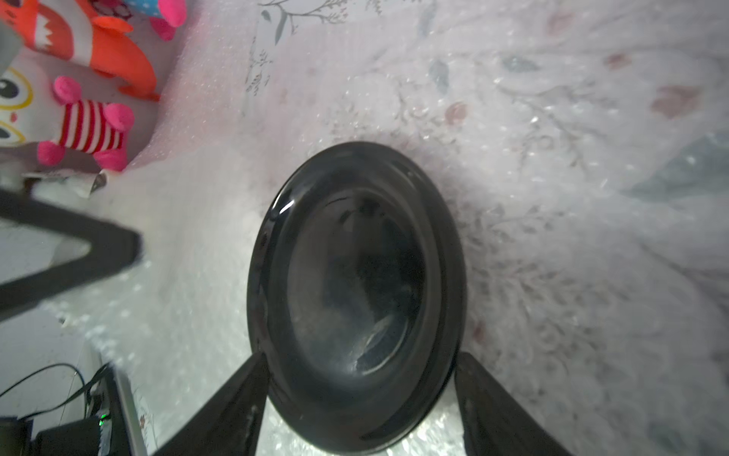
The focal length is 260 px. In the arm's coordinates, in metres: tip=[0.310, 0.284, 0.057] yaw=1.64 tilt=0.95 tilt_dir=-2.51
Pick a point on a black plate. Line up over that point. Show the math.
Black plate: at (358, 276)
Where the gripper would land: (404, 356)
Error right in the picture ≈ -0.028 m
Error up in the picture ≈ 0.037 m
Picture right, in the arm's axes = (cos(yaw), sin(yaw)) = (cos(1.64), sin(1.64)) = (-0.069, 0.998)
Picture up, in the arm's axes = (-sin(yaw), cos(yaw)) = (-0.998, -0.069)
Move = error right * picture right + error up * picture up = -0.028 * (-0.069, 0.998) + 0.037 * (-0.998, -0.069) = (-0.035, -0.030) m
Target = tip + move = (0.310, 0.284) + (-0.035, -0.030) = (0.275, 0.254) m
Distance to move = sqrt((-0.035)^2 + (-0.030)^2) = 0.046 m
Lined up to begin with (within 0.02 m)? 0.046 >= 0.02, so no
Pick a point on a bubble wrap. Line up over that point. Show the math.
Bubble wrap: at (555, 108)
Where the gripper would land: (404, 356)
Error right in the picture ≈ 0.075 m
Error up in the picture ≈ 0.099 m
Picture right, in the arm's axes = (cos(yaw), sin(yaw)) = (cos(1.64), sin(1.64)) = (-0.069, 0.998)
Picture up, in the arm's axes = (-sin(yaw), cos(yaw)) = (-0.998, -0.069)
Move = error right * picture right + error up * picture up = 0.075 * (-0.069, 0.998) + 0.099 * (-0.998, -0.069) = (-0.104, 0.068) m
Target = tip + move = (0.310, 0.284) + (-0.104, 0.068) = (0.206, 0.352) m
Distance to move = sqrt((-0.104)^2 + 0.068^2) = 0.124 m
Lined up to begin with (within 0.02 m)? 0.124 >= 0.02, so no
